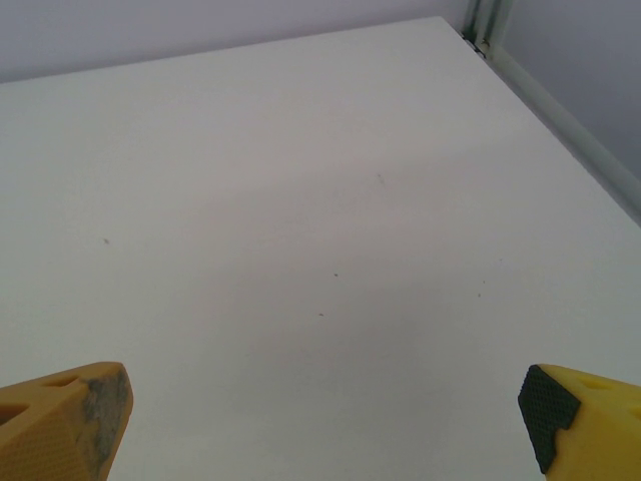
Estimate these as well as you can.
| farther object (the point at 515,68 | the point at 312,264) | The point at 515,68 |
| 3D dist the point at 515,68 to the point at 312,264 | 357 mm |
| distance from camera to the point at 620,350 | 213 mm |
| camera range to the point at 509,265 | 247 mm |
